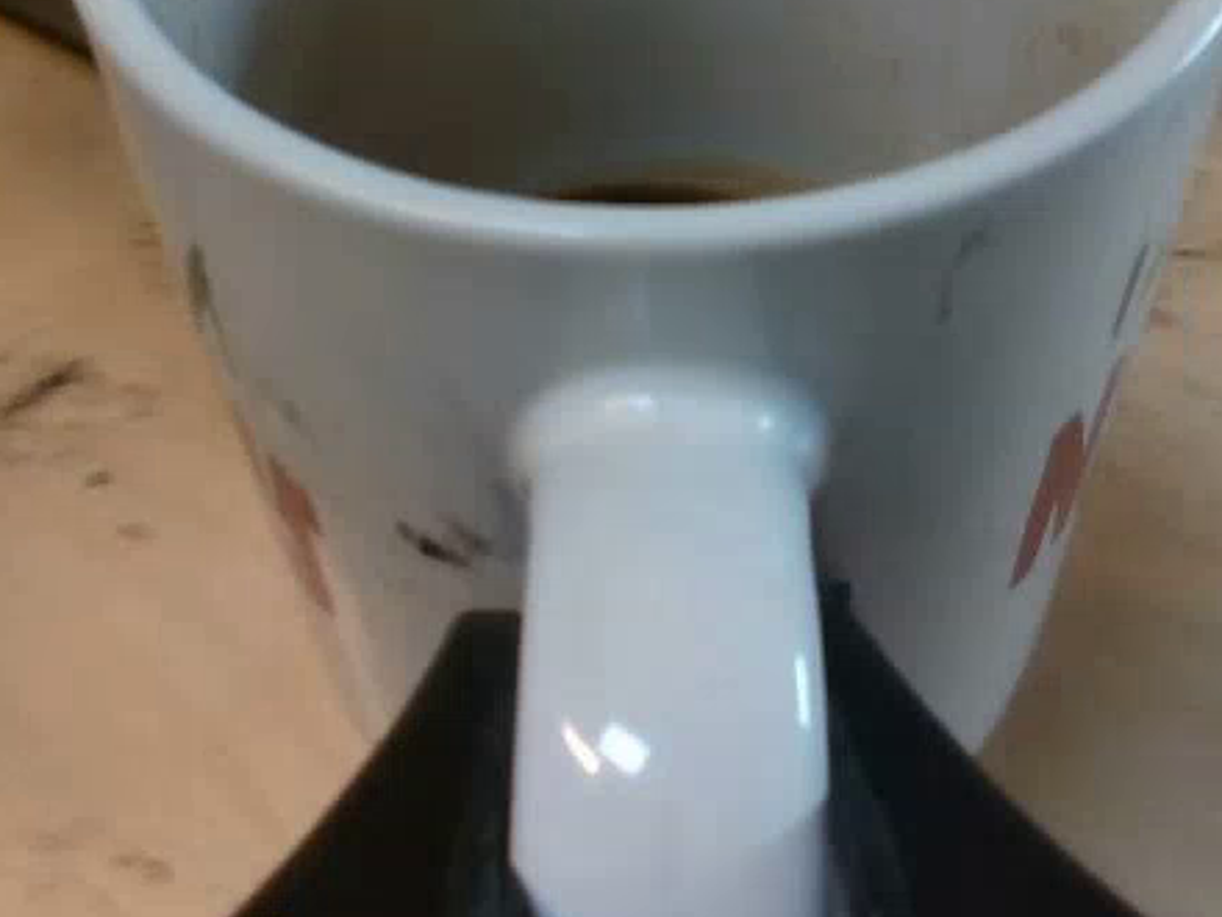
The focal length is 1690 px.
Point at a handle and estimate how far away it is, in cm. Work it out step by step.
Location: (670, 734)
Edge pixels: (520, 673), (820, 673)
Apparent size = 820 − 520 = 300 px
True size ≈ 1.5 cm
Depth = focal length × true size / apparent size = 1690 × 1.5 / 300 = 8.4 cm
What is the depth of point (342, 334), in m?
0.103
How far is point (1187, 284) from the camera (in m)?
0.327
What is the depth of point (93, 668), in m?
0.296
